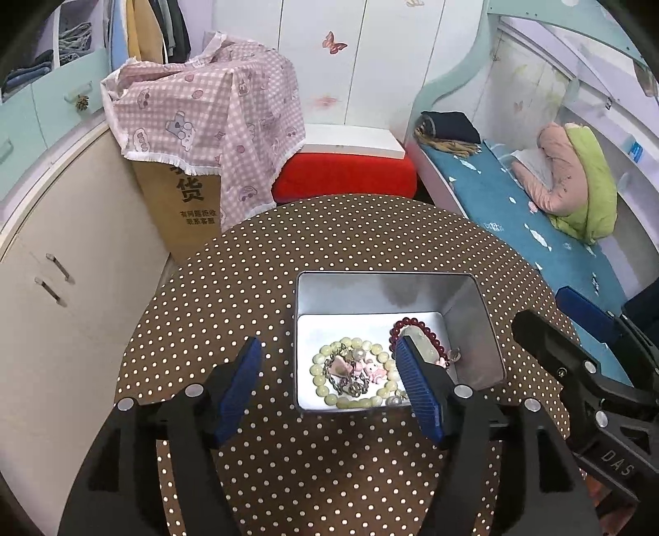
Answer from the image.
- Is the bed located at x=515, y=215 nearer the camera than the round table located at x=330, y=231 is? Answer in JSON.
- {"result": false}
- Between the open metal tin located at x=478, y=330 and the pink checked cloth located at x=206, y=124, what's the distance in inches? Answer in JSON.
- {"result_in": 29.5}
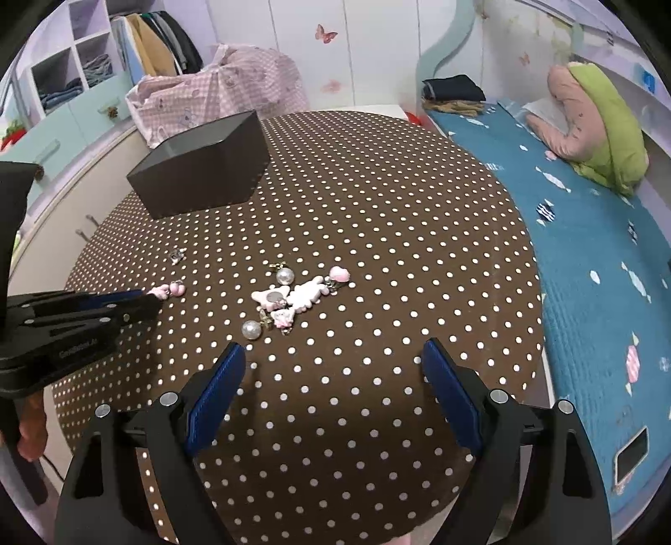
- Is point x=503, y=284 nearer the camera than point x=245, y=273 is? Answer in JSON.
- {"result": true}
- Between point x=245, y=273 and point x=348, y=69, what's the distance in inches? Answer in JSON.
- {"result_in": 62.1}
